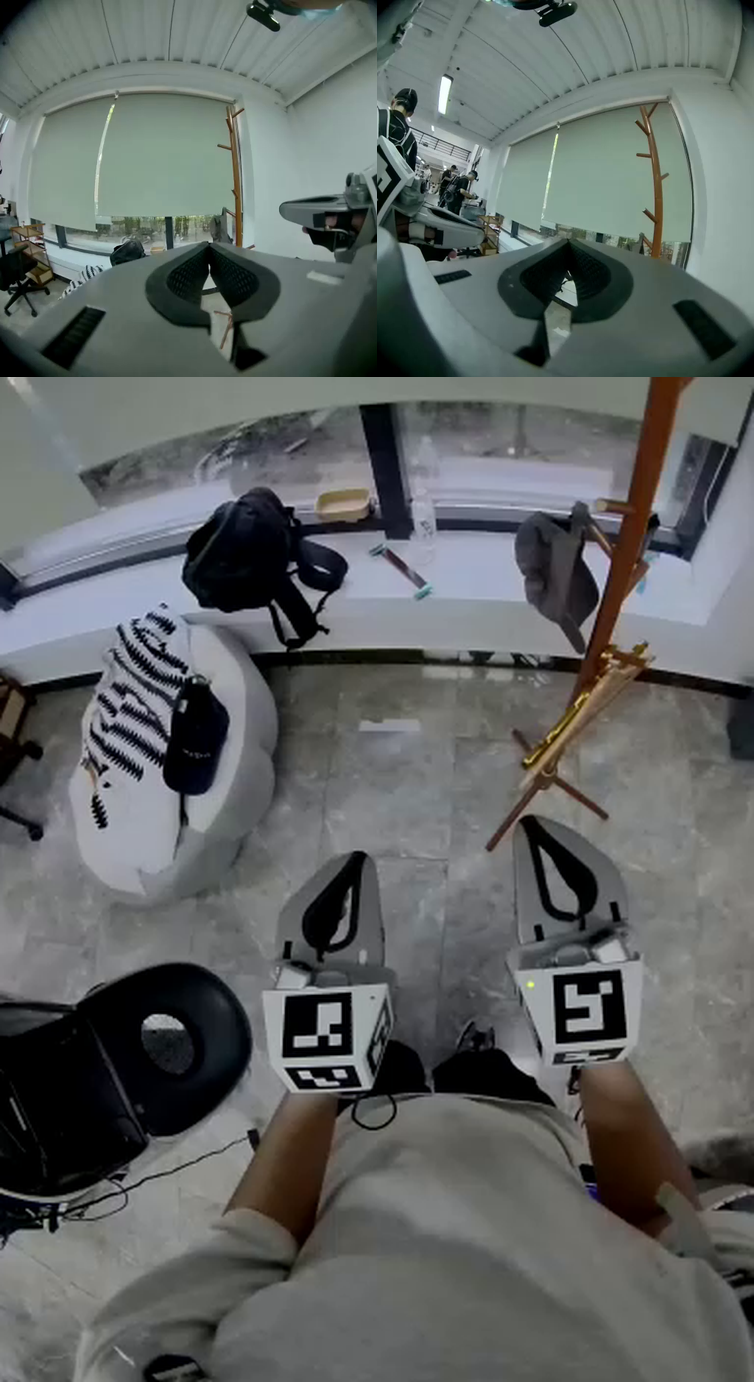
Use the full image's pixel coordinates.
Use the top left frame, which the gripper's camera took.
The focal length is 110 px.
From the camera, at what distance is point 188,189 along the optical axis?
4.098 ft

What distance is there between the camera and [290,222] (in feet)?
3.703

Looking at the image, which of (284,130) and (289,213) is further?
(284,130)

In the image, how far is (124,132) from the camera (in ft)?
3.990

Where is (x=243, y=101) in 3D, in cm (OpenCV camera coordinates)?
(74.2, -124.1, 119.8)

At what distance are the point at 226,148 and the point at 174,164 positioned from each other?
29.03 inches

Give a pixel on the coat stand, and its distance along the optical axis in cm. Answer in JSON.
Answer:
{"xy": [236, 176], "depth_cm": 58.3}

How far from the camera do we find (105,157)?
117.8 cm

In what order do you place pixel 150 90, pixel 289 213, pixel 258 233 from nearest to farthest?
pixel 289 213 → pixel 258 233 → pixel 150 90

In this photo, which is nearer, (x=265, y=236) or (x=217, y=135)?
(x=265, y=236)

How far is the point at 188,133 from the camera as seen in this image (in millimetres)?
1294

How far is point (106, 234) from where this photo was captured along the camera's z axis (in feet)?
4.447

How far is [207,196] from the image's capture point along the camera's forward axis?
49.92 inches

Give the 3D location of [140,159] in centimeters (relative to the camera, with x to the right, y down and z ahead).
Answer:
(-55.1, -32.7, 121.7)

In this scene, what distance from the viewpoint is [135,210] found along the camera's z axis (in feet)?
3.866

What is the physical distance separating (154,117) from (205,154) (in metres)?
0.810

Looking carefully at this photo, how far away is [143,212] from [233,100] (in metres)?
2.009

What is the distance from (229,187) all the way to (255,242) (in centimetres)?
74.2
